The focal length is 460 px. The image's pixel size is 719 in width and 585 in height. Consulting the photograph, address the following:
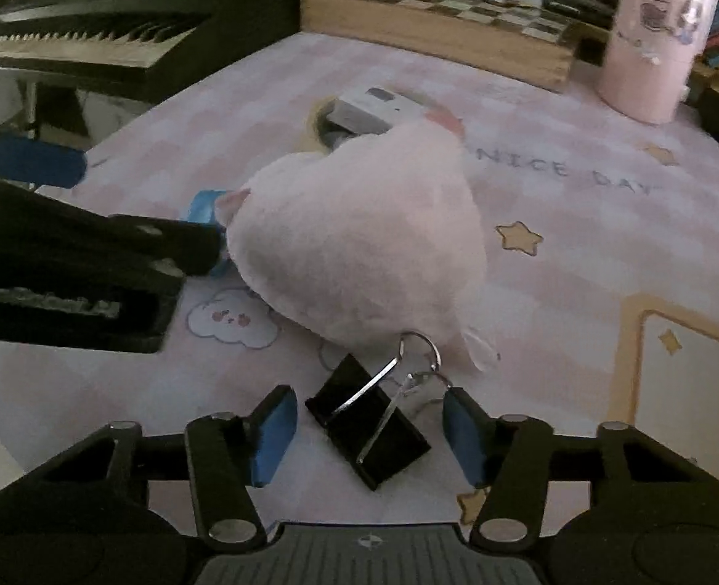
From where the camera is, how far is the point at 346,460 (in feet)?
0.52

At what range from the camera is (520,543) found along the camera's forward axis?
0.05 m

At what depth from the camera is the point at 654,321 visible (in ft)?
0.67

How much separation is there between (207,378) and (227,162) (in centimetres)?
15.6

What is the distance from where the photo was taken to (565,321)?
0.20m

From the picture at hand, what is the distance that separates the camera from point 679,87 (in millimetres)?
323

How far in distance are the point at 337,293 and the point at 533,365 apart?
94 mm

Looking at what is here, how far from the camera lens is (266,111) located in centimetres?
32.4

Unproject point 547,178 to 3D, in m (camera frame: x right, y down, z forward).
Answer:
(0.123, -0.075, 0.278)

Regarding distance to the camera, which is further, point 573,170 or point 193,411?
point 573,170

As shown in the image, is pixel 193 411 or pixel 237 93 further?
pixel 237 93

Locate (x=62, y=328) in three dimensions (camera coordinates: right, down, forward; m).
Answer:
(-0.058, 0.007, 0.076)

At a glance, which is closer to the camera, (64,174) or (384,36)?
(64,174)

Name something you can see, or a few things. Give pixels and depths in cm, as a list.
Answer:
- black binder clip (368,429): 15.3 cm
- pink plush toy (358,242): 14.8 cm

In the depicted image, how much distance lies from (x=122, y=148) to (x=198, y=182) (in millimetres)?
89

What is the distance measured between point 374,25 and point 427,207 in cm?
36.4

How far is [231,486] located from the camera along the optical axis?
0.07m

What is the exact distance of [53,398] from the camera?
168mm
